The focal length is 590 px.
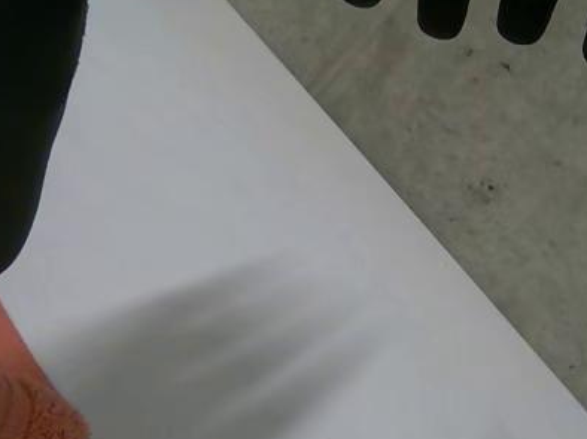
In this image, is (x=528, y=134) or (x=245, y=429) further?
(x=528, y=134)

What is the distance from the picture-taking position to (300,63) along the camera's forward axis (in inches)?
26.44

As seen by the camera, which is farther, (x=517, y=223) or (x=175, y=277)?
(x=517, y=223)

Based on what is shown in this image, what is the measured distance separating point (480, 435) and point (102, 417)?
0.260 metres

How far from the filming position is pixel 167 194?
1.234 ft

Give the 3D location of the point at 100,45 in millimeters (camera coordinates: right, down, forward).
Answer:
(-143, -129, 452)

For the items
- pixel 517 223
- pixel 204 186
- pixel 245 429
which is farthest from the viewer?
pixel 517 223

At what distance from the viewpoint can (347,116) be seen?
2.126 ft

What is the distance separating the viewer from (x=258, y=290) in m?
0.356

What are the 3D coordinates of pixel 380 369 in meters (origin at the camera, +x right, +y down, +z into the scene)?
(0.056, 0.097, 0.371)

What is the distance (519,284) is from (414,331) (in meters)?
0.198

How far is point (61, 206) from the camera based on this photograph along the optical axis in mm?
314

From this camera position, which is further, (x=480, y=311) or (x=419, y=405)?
(x=480, y=311)

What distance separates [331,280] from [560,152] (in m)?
0.279

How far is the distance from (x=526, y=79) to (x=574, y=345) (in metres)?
0.262

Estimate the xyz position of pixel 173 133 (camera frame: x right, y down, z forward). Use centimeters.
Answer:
(-8.5, -6.2, 43.2)

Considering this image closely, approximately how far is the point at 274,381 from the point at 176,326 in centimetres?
6.0

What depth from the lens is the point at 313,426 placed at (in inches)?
11.99

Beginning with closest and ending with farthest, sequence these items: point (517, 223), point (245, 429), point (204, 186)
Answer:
point (245, 429) → point (204, 186) → point (517, 223)

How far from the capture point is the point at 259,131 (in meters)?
0.519

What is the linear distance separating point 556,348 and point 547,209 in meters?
0.139

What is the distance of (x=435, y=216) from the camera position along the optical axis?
24.01 inches

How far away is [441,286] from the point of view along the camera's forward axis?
0.519m
